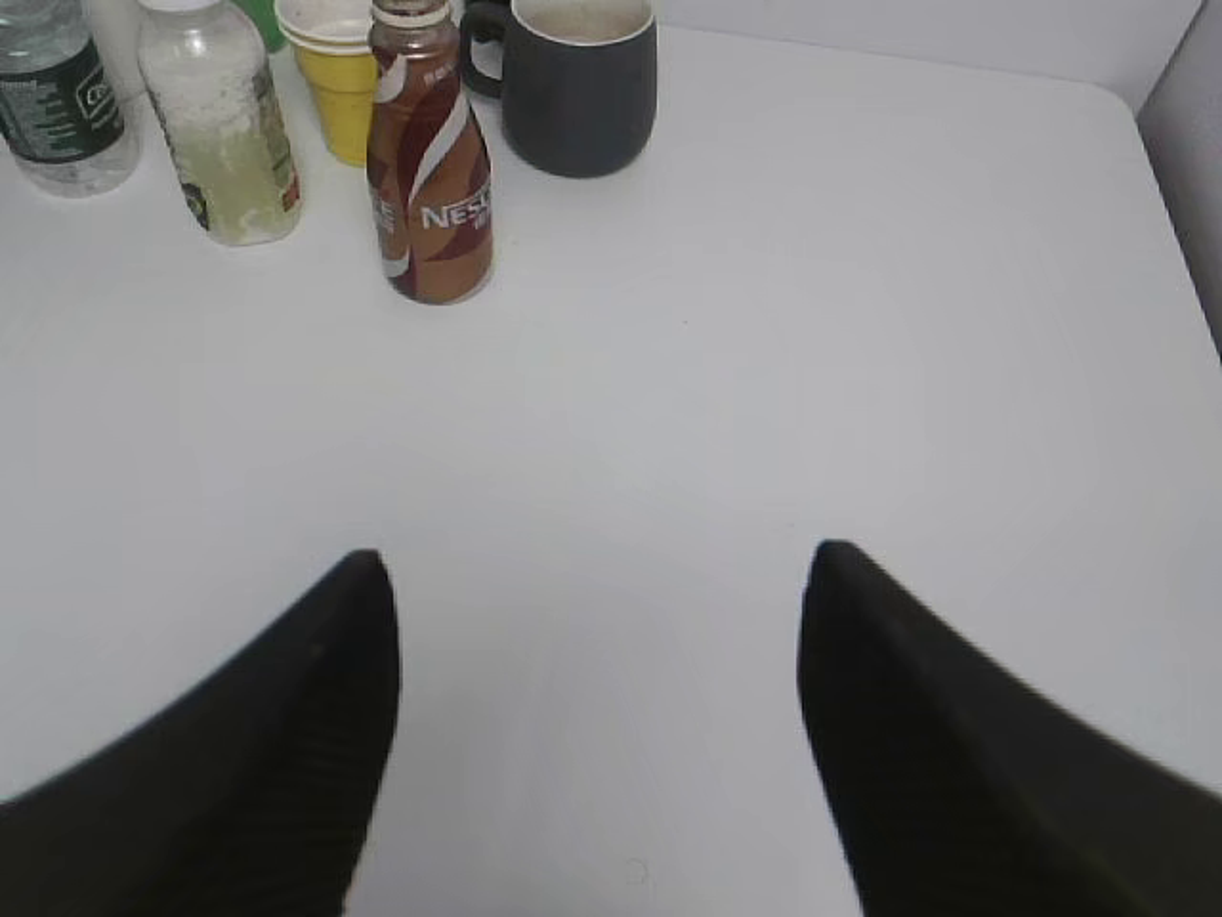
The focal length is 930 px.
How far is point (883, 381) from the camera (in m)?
0.459
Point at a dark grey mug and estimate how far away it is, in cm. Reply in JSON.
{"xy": [569, 79], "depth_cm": 48.9}
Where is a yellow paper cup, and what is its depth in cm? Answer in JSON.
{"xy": [340, 65], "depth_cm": 47.9}
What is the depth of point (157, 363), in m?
0.437
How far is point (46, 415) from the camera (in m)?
0.416
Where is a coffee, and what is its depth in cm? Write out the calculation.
Pixel: (430, 161)
Edges: (367, 152), (487, 152)
Span in the image = 487 - 367 = 120 px
Real span: about 5.3 cm
Depth = focal length * real span / span in the image = 930 * 5.3 / 120 = 41.1 cm
